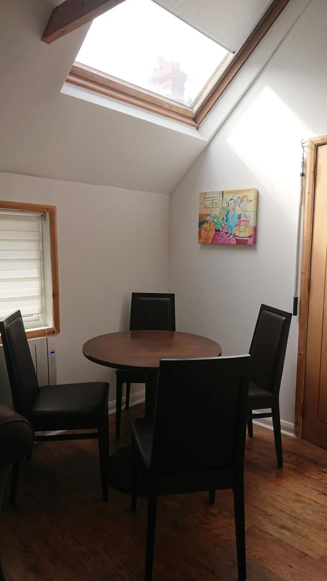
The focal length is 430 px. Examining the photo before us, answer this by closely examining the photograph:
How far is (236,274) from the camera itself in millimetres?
3236

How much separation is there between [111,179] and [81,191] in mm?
266

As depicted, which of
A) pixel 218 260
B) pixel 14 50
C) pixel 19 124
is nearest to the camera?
pixel 14 50

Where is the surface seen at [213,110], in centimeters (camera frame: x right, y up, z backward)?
(38, 136, -321)

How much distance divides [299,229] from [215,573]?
2.04 m

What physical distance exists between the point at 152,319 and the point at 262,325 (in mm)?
865

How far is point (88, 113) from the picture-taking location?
2527 millimetres

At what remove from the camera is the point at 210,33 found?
2.73m

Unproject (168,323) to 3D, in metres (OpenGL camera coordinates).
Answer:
(0.03, -0.25, -3.23)

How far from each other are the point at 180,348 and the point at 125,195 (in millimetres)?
1431

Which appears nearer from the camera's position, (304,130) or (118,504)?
(118,504)

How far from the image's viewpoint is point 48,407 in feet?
7.29

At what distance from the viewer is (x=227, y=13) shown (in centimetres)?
264

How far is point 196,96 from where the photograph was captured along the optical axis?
10.4ft

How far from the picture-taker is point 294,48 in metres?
2.78

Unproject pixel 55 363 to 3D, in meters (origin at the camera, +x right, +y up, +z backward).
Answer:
(-0.71, -0.48, -2.82)

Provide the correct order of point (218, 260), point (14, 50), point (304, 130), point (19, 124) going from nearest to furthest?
point (14, 50)
point (19, 124)
point (304, 130)
point (218, 260)

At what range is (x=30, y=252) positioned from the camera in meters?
2.82

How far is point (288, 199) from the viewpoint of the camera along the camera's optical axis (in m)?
2.89

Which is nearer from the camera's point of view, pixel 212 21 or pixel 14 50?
pixel 14 50

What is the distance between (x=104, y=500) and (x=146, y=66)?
2587mm

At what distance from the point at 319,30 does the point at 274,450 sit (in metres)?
2.68

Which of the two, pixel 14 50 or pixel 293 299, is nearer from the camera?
pixel 14 50
